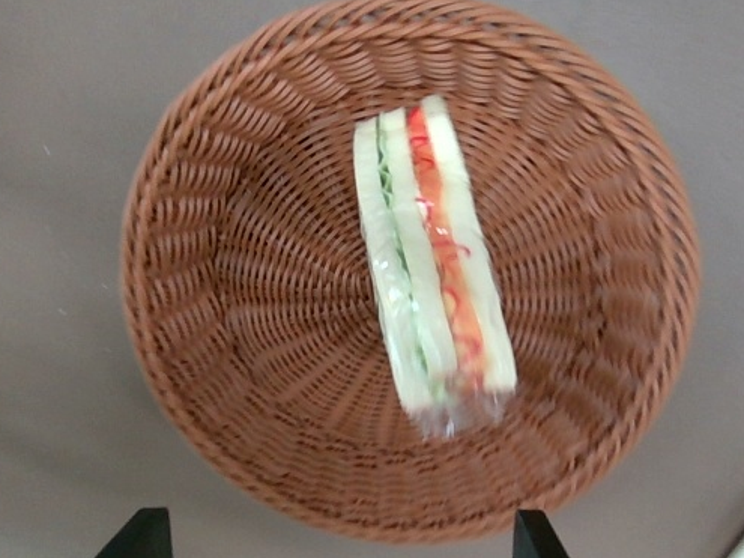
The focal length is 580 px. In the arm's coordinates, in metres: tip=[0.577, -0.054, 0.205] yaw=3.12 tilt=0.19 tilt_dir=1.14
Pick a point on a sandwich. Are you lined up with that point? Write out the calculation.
Sandwich: pixel (432, 271)
Going straight down, the gripper lands at: (392, 306)
Gap right in the picture ≈ 0.023 m
Gap up in the picture ≈ 0.047 m
Picture right, in the arm's axes = (cos(yaw), sin(yaw)) = (cos(3.12), sin(3.12)) = (-1.000, 0.022)
Picture up, in the arm's axes = (-sin(yaw), cos(yaw)) = (-0.022, -1.000)
Move = gap right · picture right + gap up · picture up = 0.023 · (-1.000, 0.022) + 0.047 · (-0.022, -1.000) = (-0.024, -0.046) m
Goal = tip + move = (0.577, -0.054) + (-0.024, -0.046) = (0.553, -0.100) m
Distance to move = √((-0.024)² + (-0.046)²) = 0.052 m
Lined up (within 0.02 m)? 0.052 ≥ 0.02, so no
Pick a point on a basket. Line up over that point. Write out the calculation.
Basket: pixel (208, 340)
Going straight down, the gripper lands at: (392, 306)
Gap right in the picture ≈ -0.109 m
Gap up in the picture ≈ -0.015 m
Picture right, in the arm's axes = (cos(yaw), sin(yaw)) = (cos(3.12), sin(3.12)) = (-1.000, 0.022)
Picture up, in the arm's axes = (-sin(yaw), cos(yaw)) = (-0.022, -1.000)
Move = gap right · picture right + gap up · picture up = -0.109 · (-1.000, 0.022) + (-0.015) · (-0.022, -1.000) = (0.109, 0.013) m
Goal = tip + move = (0.577, -0.054) + (0.109, 0.013) = (0.686, -0.041) m
Distance to move = √(0.109² + 0.013²) = 0.110 m
Already lined up (within 0.02 m)? 0.110 ≥ 0.02, so no
